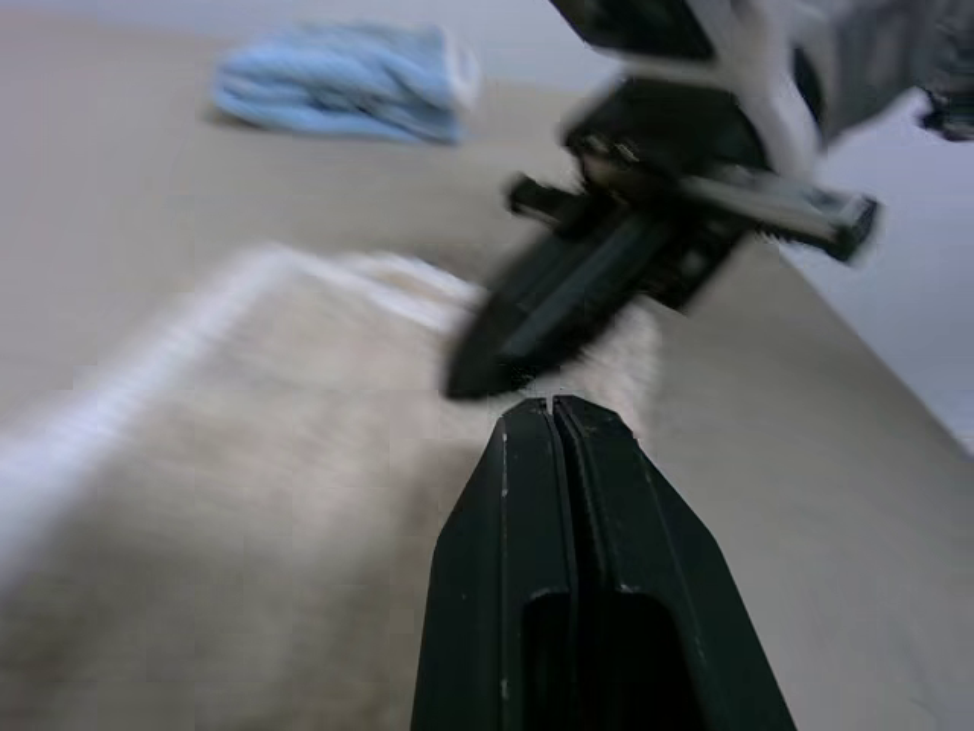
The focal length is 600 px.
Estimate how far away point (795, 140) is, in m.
0.159
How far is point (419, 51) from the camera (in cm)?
36.2
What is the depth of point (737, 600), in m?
0.061
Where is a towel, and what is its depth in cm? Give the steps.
Pixel: (362, 79)
Edge pixels: (217, 70), (479, 88)
Span in pixels = √((479 - 217)² + (88 - 70)²) = 263 px
Real span ≈ 15.4 cm
Distance from the camera = focal length · real span / span in pixels = 600 · 15.4 / 263 = 35.1 cm
